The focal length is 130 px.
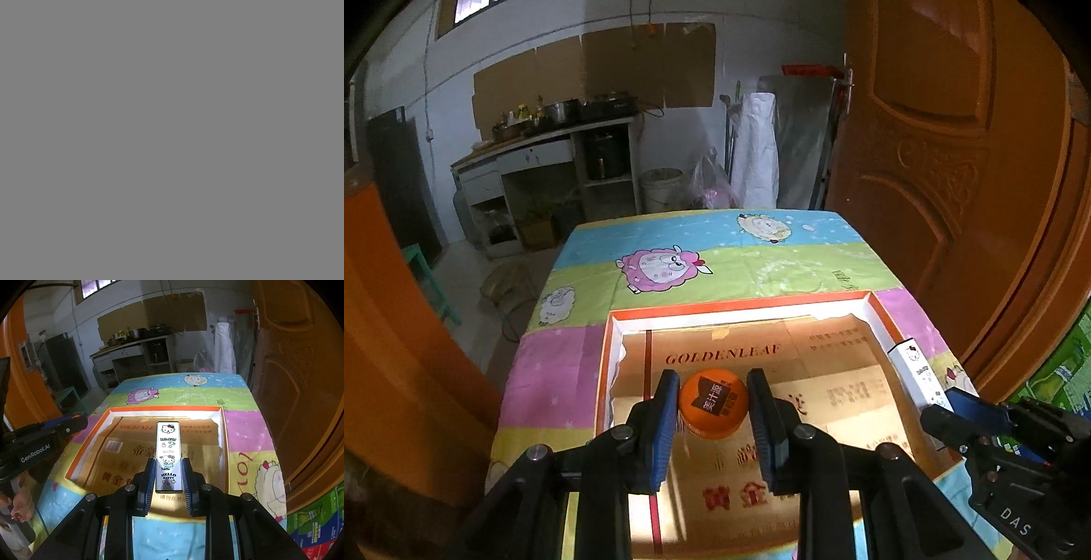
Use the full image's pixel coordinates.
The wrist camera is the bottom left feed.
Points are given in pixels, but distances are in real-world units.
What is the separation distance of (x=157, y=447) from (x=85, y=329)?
2.890m

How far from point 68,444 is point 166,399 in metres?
0.332

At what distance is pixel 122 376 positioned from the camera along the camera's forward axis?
183.7 centimetres

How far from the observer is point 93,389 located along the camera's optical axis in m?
2.412

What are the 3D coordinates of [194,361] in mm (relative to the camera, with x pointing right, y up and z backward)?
(245, 648, -1175)

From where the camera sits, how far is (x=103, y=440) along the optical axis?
29.0cm

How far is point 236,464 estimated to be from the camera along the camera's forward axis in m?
0.208

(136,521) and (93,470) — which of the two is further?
(93,470)

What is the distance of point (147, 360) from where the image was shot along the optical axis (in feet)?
5.171

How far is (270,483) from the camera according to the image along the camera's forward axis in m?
0.163

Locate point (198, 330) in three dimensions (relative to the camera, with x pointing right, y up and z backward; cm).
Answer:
(42.3, 142.7, -155.0)

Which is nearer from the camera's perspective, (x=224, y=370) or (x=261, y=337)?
(x=261, y=337)

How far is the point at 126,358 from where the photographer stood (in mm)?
1699

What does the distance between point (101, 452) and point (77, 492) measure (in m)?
0.110

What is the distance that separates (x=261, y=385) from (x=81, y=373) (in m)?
3.037

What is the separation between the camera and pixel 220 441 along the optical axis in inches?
9.61

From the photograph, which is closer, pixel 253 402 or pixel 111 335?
pixel 253 402
